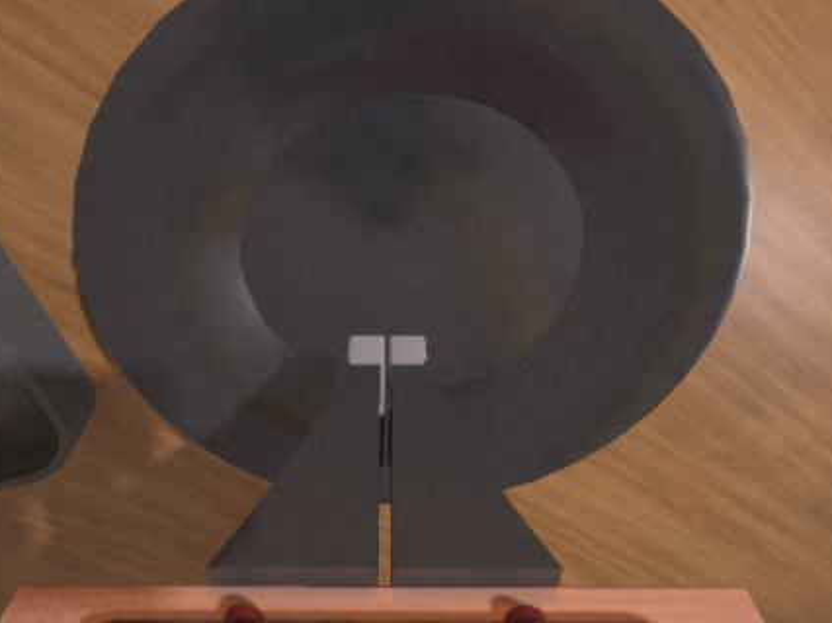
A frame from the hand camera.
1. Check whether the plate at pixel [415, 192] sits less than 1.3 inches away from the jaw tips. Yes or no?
No
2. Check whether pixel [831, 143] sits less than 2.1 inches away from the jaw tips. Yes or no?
No
